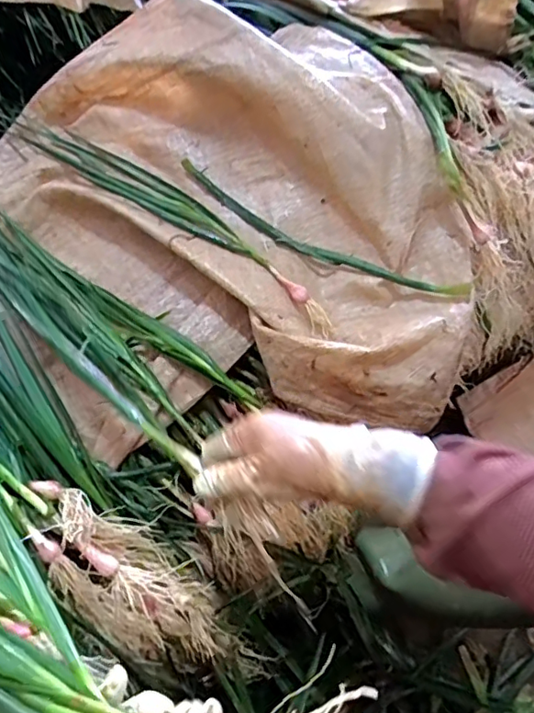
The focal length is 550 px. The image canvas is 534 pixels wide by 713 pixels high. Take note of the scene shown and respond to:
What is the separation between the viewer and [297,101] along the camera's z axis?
1.644 ft

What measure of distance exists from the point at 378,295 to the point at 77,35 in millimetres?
511

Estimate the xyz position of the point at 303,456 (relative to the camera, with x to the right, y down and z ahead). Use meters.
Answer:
(0.023, 0.063, 0.346)

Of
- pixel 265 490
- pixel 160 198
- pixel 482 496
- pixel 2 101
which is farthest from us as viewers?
pixel 2 101

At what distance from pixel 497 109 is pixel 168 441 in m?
0.46

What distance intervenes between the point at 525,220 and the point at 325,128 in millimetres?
222

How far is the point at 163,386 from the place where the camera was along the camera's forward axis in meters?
0.51

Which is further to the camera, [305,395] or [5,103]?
[5,103]

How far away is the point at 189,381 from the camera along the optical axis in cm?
50.5

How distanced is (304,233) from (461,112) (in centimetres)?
18.9

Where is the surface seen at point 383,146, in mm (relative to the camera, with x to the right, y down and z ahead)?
(107, -191, 498)

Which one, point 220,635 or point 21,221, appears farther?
point 21,221

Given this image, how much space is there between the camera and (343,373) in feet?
1.56

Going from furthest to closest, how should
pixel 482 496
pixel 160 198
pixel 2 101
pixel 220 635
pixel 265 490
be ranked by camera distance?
1. pixel 2 101
2. pixel 160 198
3. pixel 220 635
4. pixel 265 490
5. pixel 482 496

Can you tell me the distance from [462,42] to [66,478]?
61.4 centimetres

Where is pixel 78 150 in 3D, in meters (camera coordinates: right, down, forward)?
(-0.210, -0.229, 0.609)

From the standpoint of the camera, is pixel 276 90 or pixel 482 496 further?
pixel 276 90

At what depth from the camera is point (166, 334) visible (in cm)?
50.6

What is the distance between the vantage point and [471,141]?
1.735 ft

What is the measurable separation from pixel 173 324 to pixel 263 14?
1.296 ft

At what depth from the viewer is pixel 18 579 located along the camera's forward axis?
12.64 inches

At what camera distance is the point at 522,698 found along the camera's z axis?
1.897ft

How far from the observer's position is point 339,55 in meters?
0.55
